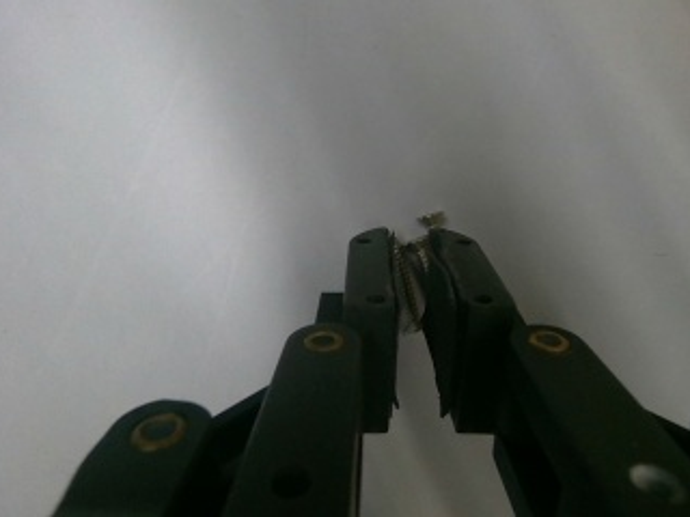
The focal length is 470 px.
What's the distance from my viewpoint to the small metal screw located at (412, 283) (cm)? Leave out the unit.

10.0

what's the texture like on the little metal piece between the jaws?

it has fine ridges along it, like screw threads.

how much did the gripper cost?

can't tell from the photo

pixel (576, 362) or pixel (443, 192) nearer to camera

pixel (576, 362)

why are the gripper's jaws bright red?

they aren't red, they're a dark, nearly black color.

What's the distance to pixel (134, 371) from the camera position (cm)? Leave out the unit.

11.2

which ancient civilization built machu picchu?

the inca built it in the 15th century.

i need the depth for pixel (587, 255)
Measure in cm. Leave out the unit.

12.0

